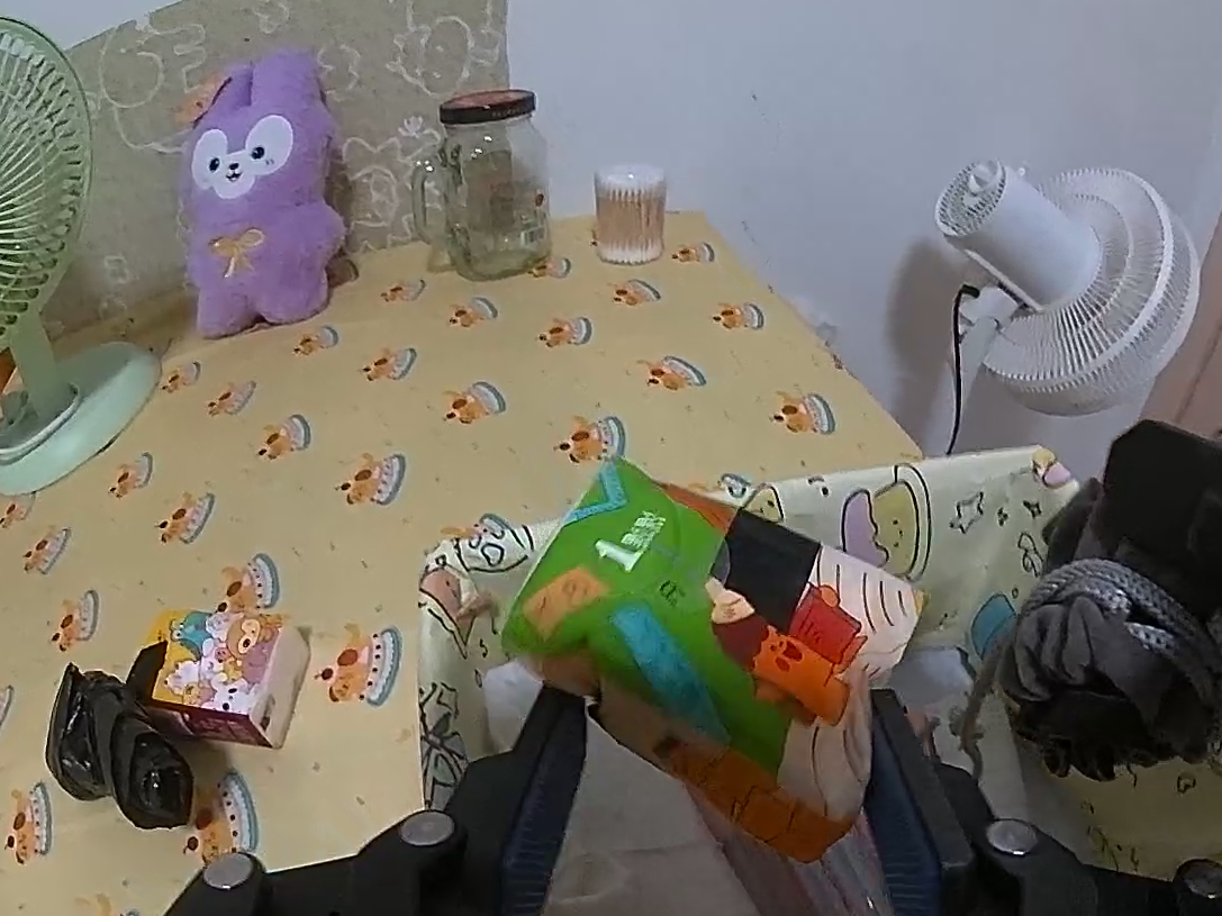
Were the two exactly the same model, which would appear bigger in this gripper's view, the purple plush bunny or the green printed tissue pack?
the green printed tissue pack
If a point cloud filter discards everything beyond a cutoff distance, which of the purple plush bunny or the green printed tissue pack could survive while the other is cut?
the green printed tissue pack
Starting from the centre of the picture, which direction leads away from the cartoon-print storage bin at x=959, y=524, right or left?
left
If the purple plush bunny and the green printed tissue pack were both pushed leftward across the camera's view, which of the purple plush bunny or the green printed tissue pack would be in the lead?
the purple plush bunny
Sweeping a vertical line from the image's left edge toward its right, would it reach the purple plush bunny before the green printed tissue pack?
yes
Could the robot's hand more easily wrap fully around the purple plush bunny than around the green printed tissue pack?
no
